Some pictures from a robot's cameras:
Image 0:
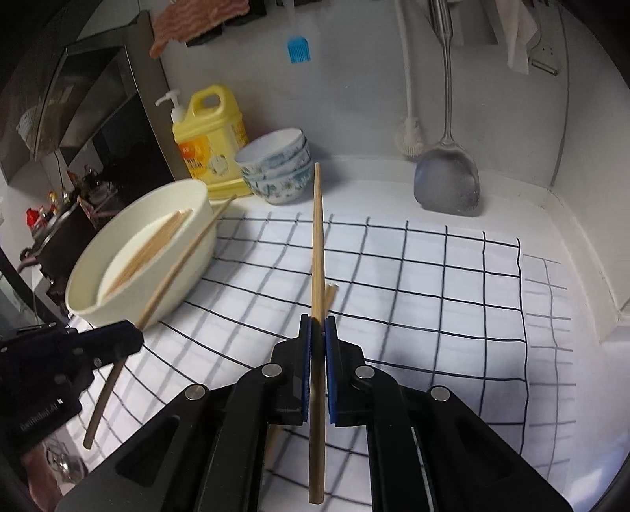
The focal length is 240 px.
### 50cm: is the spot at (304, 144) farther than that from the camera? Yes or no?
no

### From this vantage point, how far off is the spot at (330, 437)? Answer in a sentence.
Seen from the camera, the spot at (330, 437) lies at a depth of 15.1cm.

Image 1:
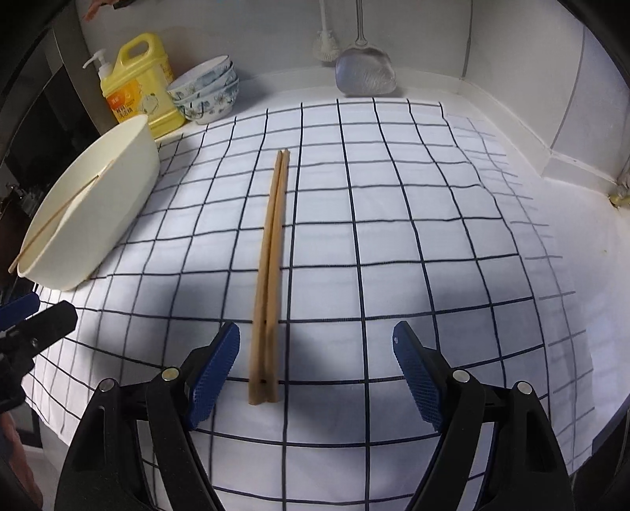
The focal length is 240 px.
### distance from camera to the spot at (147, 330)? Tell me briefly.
The spot at (147, 330) is at a depth of 15.5cm.

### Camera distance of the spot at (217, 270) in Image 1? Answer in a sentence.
Seen from the camera, the spot at (217, 270) in Image 1 lies at a depth of 17.6cm.

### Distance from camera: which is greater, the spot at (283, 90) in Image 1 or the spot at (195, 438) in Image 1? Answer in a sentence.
Of the spot at (283, 90) in Image 1 and the spot at (195, 438) in Image 1, the one farther from the camera is the spot at (283, 90) in Image 1.

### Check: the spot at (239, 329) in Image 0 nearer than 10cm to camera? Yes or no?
no

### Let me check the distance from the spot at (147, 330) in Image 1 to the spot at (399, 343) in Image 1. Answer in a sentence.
The spot at (147, 330) in Image 1 and the spot at (399, 343) in Image 1 are 18.1cm apart.

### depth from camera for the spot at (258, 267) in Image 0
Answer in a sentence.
The spot at (258, 267) in Image 0 lies at roughly 28.9cm from the camera.

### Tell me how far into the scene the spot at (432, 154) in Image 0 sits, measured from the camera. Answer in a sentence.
The spot at (432, 154) in Image 0 is at a depth of 26.4cm.

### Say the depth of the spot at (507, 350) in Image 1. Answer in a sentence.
The spot at (507, 350) in Image 1 appears at a camera distance of 12.1cm.

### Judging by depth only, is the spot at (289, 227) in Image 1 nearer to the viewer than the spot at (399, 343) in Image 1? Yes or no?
no

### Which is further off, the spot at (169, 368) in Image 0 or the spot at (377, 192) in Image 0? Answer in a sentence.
As for the spot at (169, 368) in Image 0 and the spot at (377, 192) in Image 0, the farther away is the spot at (377, 192) in Image 0.

